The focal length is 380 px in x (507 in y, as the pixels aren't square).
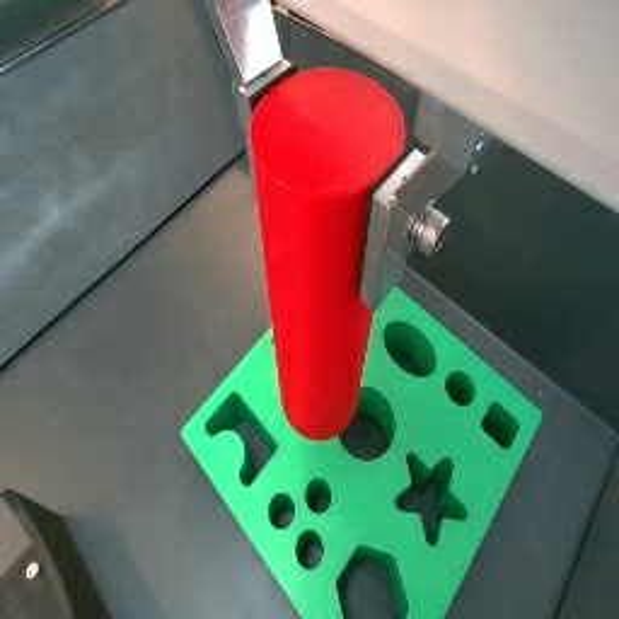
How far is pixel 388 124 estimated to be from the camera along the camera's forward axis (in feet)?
0.397

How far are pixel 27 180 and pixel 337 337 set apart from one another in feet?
1.493

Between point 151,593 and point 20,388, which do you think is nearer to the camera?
point 151,593

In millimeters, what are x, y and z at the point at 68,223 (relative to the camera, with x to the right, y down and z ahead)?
(-289, -79, 462)

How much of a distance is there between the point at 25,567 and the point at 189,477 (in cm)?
15.4

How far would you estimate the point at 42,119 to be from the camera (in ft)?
1.450

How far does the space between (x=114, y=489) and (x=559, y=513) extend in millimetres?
422

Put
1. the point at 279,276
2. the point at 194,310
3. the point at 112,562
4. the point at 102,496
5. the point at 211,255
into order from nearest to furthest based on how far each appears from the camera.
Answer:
1. the point at 279,276
2. the point at 112,562
3. the point at 102,496
4. the point at 194,310
5. the point at 211,255

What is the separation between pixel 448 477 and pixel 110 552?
311mm

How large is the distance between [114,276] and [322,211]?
0.449 metres

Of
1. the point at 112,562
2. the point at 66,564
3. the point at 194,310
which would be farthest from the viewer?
the point at 194,310

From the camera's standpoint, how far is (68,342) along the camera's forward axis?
44.8cm

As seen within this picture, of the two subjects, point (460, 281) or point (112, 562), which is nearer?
point (112, 562)

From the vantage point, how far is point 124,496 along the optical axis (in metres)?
0.368

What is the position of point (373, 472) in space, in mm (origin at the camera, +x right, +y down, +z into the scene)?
(60, 103, 316)

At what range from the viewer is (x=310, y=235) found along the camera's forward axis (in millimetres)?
120

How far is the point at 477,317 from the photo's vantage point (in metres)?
0.428

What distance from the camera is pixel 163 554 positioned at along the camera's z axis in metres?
0.344

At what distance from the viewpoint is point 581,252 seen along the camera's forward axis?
0.316 meters

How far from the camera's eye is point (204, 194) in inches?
21.32

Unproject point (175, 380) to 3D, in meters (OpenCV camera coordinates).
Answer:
(-0.141, 0.060, 0.418)

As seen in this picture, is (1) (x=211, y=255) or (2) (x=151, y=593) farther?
(1) (x=211, y=255)

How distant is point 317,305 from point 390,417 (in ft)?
0.762
